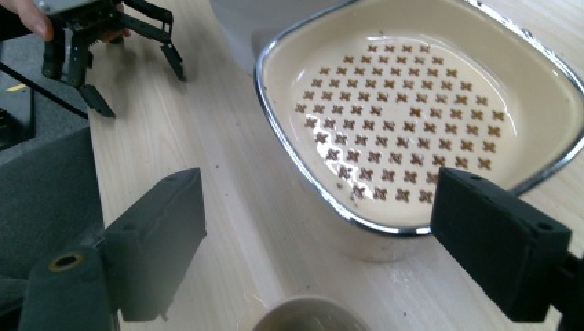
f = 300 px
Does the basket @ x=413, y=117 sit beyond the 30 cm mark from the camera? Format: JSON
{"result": false}

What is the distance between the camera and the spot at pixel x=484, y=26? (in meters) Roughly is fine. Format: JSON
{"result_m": 0.17}

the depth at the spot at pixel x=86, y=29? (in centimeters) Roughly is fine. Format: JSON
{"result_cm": 30}

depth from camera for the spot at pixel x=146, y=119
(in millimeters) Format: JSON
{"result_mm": 327}

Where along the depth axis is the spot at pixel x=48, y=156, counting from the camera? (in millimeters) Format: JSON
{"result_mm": 395}

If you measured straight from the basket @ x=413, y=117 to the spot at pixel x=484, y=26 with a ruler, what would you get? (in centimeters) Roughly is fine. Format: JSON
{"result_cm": 7}

